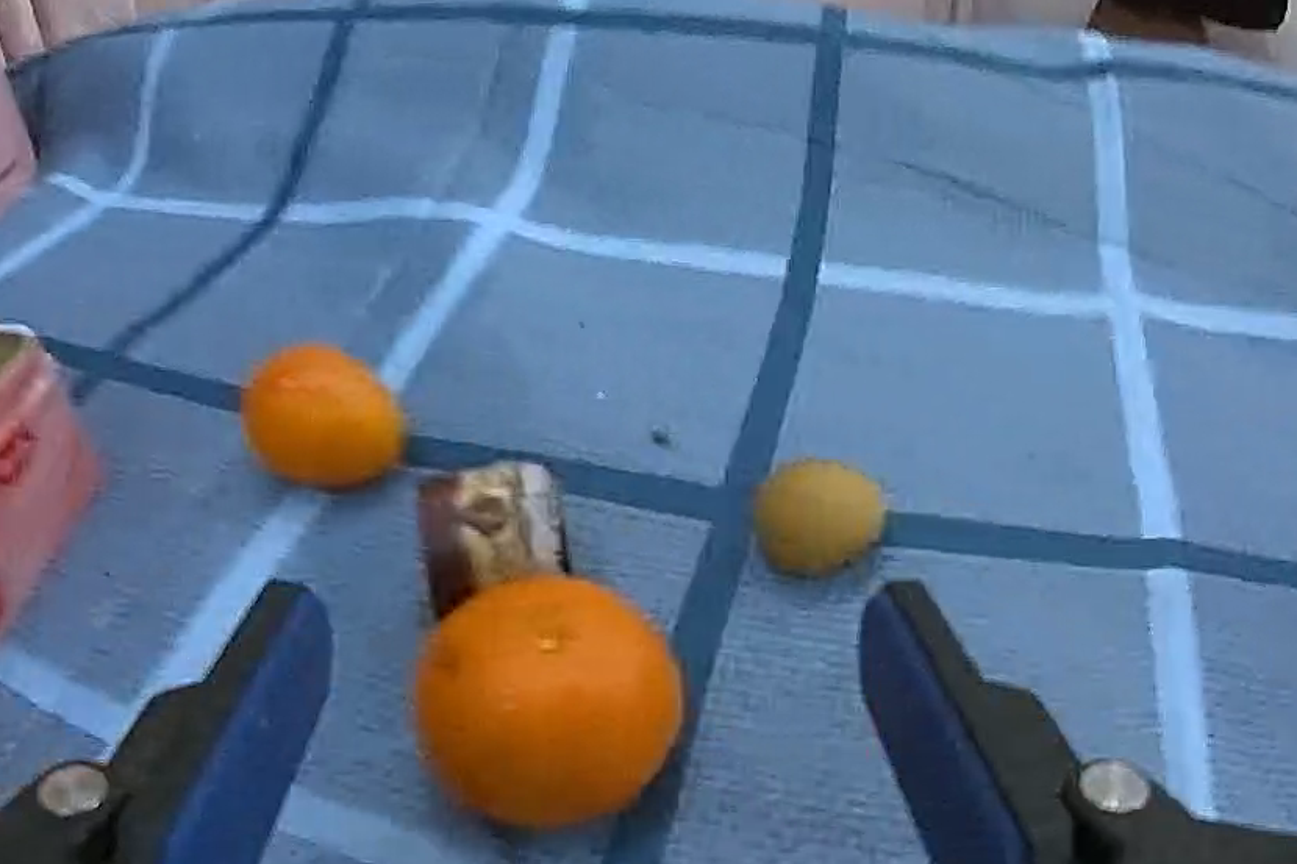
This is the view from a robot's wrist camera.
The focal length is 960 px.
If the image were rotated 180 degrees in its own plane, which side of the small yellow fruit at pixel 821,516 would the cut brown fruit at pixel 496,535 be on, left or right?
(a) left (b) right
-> (b) right
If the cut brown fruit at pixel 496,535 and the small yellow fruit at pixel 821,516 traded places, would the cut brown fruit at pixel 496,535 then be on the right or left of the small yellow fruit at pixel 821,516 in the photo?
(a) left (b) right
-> (b) right
